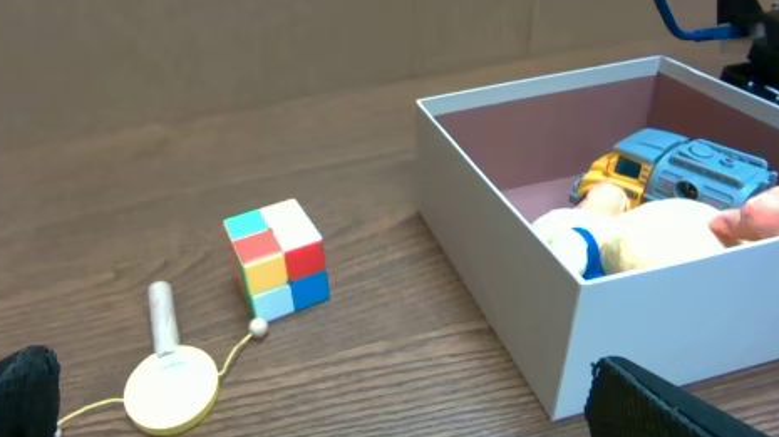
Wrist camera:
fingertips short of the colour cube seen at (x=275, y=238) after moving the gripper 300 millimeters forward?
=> Nope.
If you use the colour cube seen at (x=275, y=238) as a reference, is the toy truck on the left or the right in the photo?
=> right
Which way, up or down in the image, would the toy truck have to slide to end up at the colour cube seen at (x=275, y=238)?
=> down
